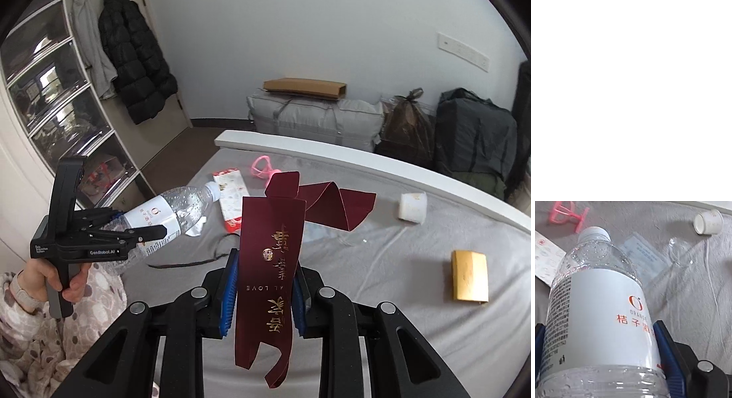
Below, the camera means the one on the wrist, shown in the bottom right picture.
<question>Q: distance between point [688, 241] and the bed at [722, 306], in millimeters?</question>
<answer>169 mm</answer>
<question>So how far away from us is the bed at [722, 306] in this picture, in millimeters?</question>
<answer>405 mm</answer>
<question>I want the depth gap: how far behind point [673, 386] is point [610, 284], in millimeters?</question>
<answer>24 mm</answer>
